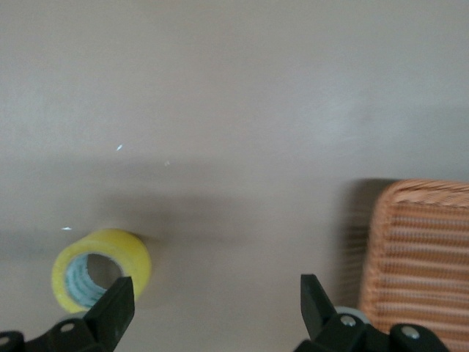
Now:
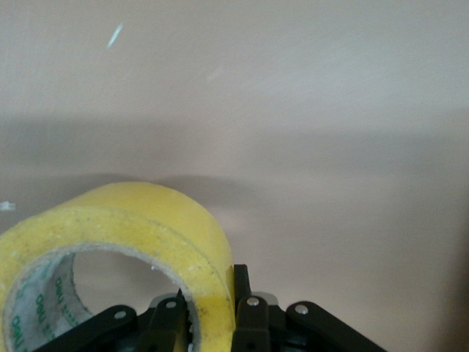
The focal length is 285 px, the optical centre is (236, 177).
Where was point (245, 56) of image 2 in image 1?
[184, 152]
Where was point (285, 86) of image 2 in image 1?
[206, 166]
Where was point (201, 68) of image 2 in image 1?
[161, 159]
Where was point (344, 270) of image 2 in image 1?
[252, 273]
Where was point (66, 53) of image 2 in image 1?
[99, 155]
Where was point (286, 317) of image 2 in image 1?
on the gripper
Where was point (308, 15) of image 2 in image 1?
[216, 130]
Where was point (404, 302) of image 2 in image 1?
[297, 298]
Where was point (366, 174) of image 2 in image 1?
[259, 214]
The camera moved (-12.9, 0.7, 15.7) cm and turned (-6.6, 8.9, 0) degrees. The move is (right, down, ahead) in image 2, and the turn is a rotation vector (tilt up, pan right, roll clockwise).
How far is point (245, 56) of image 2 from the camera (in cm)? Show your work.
Same point in image 1: (184, 152)
Lens distortion: small
Without the rotation = (184, 152) rotated by (6.6, -8.9, 0) degrees = (135, 117)
Parallax in x = 135 − 245 = -110 px
Pixels from centre = 135 − 236 = -101 px
Depth = (focal length × move right − pixels from centre × move ahead) / parallax = (285 × (-12.9) − (-101) × 15.7) / (-110) = (-3676.5 − (-1585.7)) / (-110) = -2090.8 / (-110) = 19.0 cm
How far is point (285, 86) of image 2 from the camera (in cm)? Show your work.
Same point in image 1: (206, 166)
Lens distortion: small
Without the rotation = (206, 166) rotated by (6.6, -8.9, 0) degrees = (159, 132)
Parallax in x = 159 − 285 = -126 px
Pixels from centre = 159 − 236 = -77 px
Depth = (focal length × move right − pixels from centre × move ahead) / parallax = (285 × (-12.9) − (-77) × 15.7) / (-126) = (-3676.5 − (-1208.9)) / (-126) = -2467.6 / (-126) = 19.6 cm
